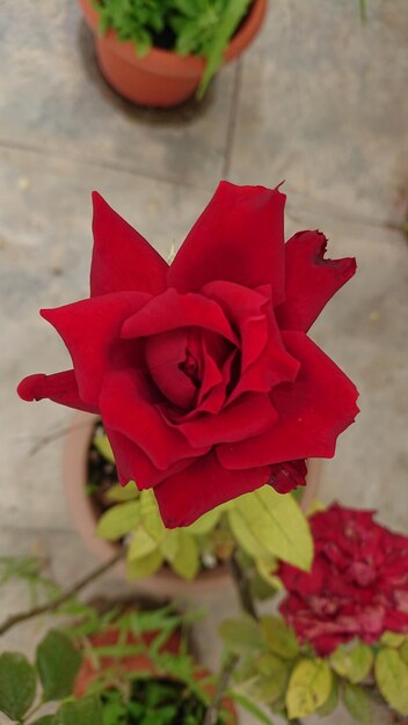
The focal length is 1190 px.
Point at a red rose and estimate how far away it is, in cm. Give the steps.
Pixel: (206, 353)
Edges: (190, 522), (223, 182)
Apparent span = √((223 − 190)² + (522 − 182)²) = 342 px
Real span ≈ 11.3 cm
Distance = focal length × real span ÷ apparent span = 1190 × 11.3 ÷ 342 = 39.3 cm
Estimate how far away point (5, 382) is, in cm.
75.2
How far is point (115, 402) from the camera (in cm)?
38.0
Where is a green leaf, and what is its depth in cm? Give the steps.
Pixel: (278, 526)
Edges: (249, 493), (311, 564)
Apparent span = √((311 − 249)² + (564 − 493)²) = 94 px
Real span ≈ 4.0 cm
Distance = focal length × real span ÷ apparent span = 1190 × 4.0 ÷ 94 = 50.6 cm
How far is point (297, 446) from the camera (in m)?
0.384
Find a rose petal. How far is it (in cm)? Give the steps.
Pixel: (300, 412)
Edges: (250, 467), (336, 366)
Apparent span = √((336 − 250)² + (467 − 366)²) = 133 px
Real span ≈ 4.3 cm
Distance = focal length × real span ÷ apparent span = 1190 × 4.3 ÷ 133 = 38.5 cm
